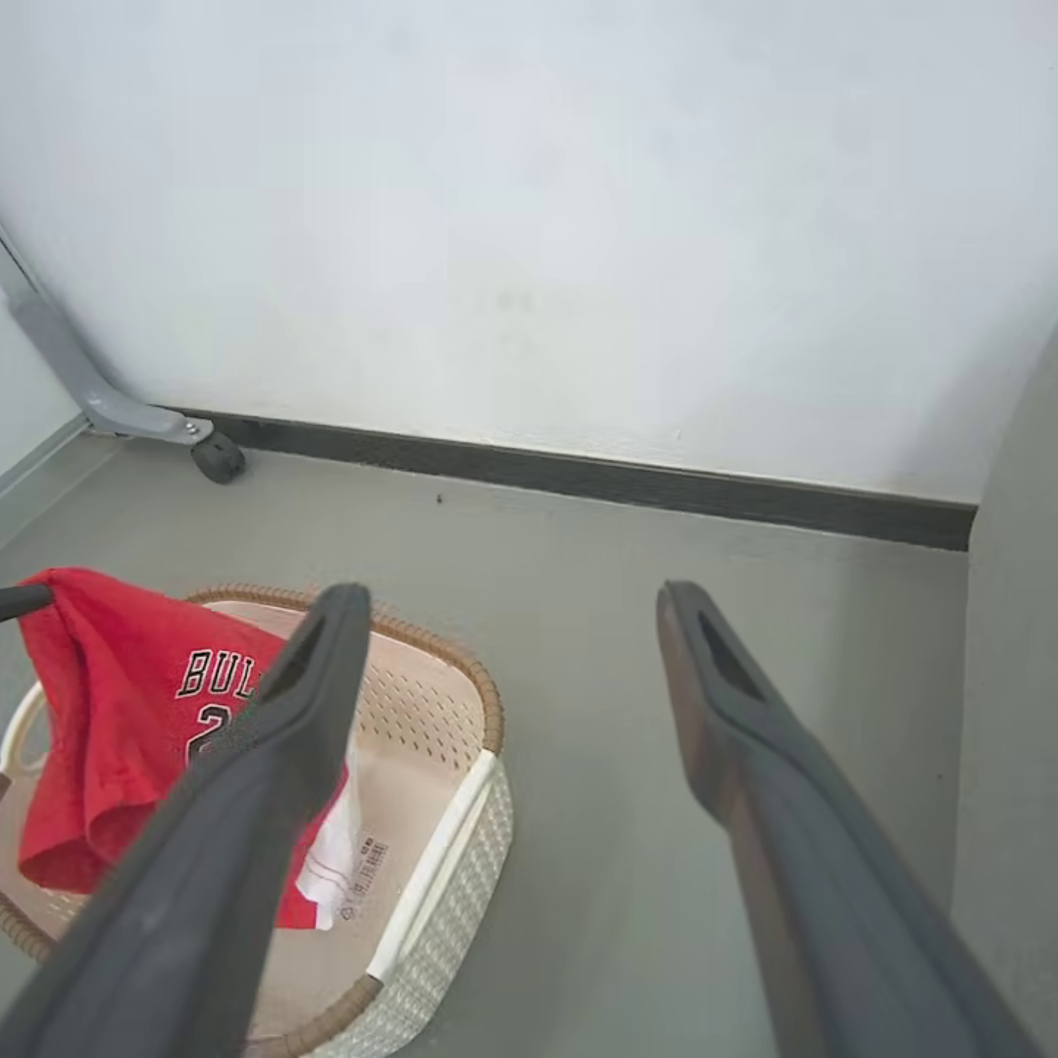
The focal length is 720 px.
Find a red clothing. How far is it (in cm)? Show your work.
Position in the image: (152, 663)
Opposite edges: (67, 889), (162, 595)
Apparent size = √((162 − 67)² + (889 − 595)²) = 309 px
Physical size ≈ 13.7 cm
Depth = focal length × physical size ÷ apparent size = 720 × 13.7 ÷ 309 = 31.9 cm
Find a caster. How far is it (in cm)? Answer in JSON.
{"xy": [218, 457], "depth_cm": 83.9}
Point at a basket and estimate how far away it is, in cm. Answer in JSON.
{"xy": [459, 825], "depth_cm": 34.9}
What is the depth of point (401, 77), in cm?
49.4
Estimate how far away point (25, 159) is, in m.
0.705
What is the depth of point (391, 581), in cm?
69.6
